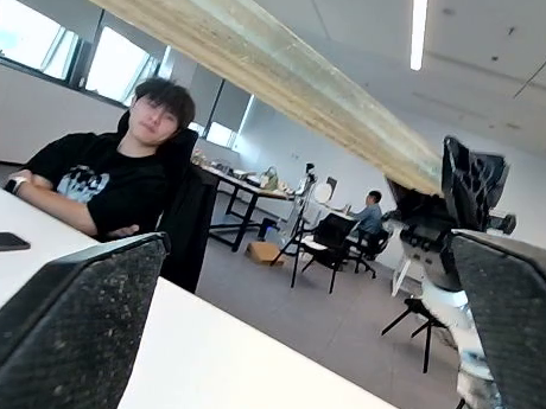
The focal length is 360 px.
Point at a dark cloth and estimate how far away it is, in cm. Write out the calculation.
Location: (122, 189)
Opposite edges: (65, 136), (155, 224)
Apparent size = √((155 − 65)² + (224 − 136)²) = 126 px
Actual size ≈ 38.6 cm
Depth = focal length × actual size / apparent size = 360 × 38.6 / 126 = 110.3 cm
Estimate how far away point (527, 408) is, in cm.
6.7
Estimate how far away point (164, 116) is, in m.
1.08
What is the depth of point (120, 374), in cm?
7.5
